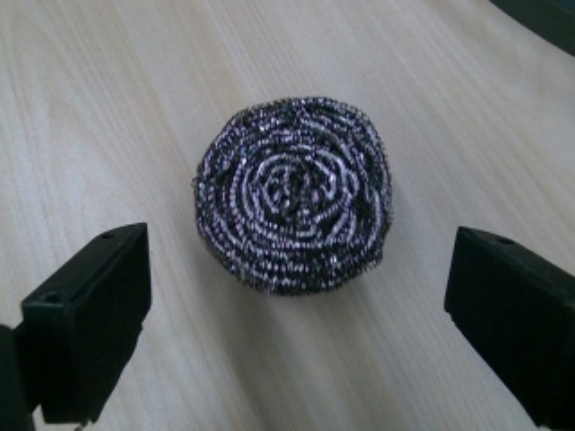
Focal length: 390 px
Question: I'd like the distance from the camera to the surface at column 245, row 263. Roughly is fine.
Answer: The surface at column 245, row 263 sits about 11cm away.

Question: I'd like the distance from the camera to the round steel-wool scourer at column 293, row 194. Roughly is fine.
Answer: The round steel-wool scourer at column 293, row 194 sits about 11cm away.

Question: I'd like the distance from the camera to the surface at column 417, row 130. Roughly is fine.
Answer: The surface at column 417, row 130 sits about 15cm away.

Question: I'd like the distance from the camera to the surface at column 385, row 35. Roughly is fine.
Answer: The surface at column 385, row 35 sits about 16cm away.

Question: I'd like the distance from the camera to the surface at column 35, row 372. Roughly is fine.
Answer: The surface at column 35, row 372 sits about 6cm away.

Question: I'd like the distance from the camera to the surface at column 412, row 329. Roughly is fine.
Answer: The surface at column 412, row 329 sits about 14cm away.

